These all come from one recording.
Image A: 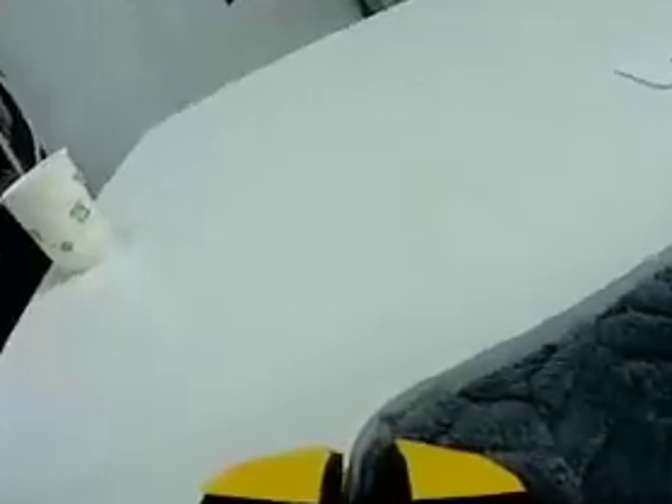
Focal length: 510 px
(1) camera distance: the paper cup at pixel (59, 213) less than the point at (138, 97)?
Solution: yes
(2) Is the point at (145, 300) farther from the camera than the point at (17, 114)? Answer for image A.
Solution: no
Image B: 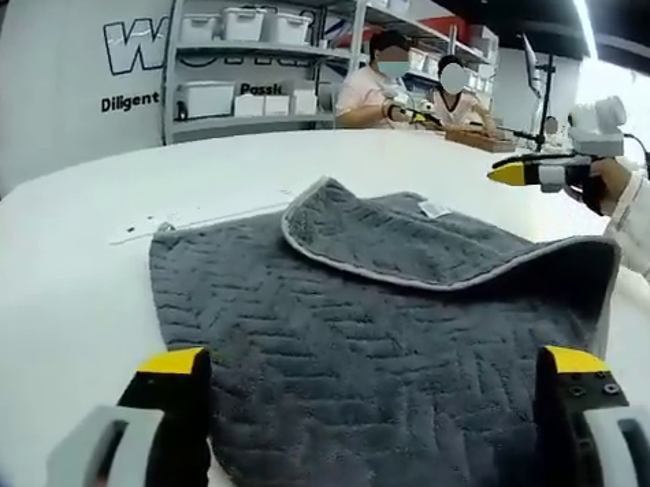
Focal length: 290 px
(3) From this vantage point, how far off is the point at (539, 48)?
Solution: 350.4 centimeters, roughly.
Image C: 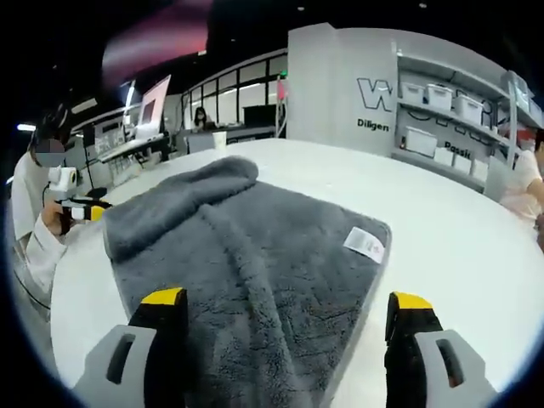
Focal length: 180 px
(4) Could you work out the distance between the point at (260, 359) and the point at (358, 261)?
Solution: ~14.0 centimeters
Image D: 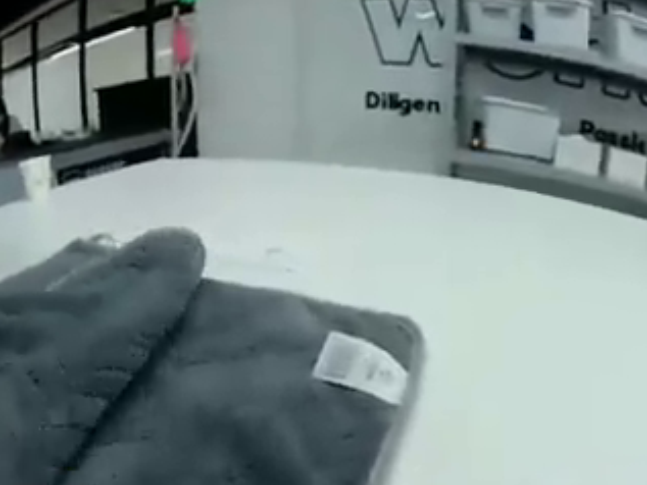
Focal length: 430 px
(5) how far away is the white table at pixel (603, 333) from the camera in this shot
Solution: 29.0 centimeters, roughly.
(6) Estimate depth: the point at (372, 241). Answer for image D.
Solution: The point at (372, 241) sits about 46.9 centimeters away.
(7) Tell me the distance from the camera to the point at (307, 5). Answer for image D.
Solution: Estimated at 245.8 centimeters.
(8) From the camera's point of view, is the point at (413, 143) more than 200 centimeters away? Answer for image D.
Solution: yes
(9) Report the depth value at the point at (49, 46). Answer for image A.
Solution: Its depth is about 198.6 centimeters.
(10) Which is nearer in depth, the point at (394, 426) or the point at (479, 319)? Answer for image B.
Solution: the point at (394, 426)
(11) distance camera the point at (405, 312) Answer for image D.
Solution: Roughly 31.4 centimeters from the viewpoint.
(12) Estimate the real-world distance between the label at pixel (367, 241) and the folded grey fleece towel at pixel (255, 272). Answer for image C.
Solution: roughly 13.8 centimeters
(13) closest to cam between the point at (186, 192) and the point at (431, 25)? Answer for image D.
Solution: The point at (186, 192), it seems.
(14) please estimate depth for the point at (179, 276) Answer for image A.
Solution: That's 27.5 centimeters.
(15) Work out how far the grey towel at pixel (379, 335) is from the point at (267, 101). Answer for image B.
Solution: My estimate is 237.3 centimeters.
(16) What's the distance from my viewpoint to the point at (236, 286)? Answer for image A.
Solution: Approximately 23.8 centimeters.
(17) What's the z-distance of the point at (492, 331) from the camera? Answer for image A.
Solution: Looks like 14.7 centimeters.
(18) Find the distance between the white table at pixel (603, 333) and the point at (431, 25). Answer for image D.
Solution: Around 248.0 centimeters.
